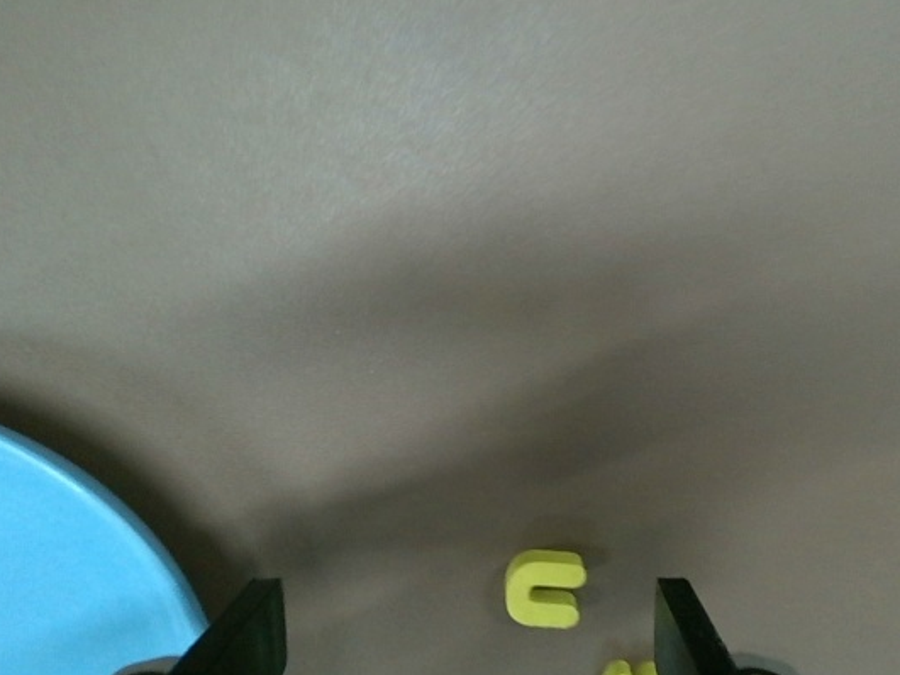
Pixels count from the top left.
For alignment with the blue plate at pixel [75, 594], what lateral step should the arm take?
=> Left by 12.1 cm
How far in front of the end effector tip, along its axis, is the blue plate?
=> 3.0 cm
Give the vertical distance between the gripper's pointing direction and the blue plate in the hand-mounted camera view.
=> Down by 1.5 cm
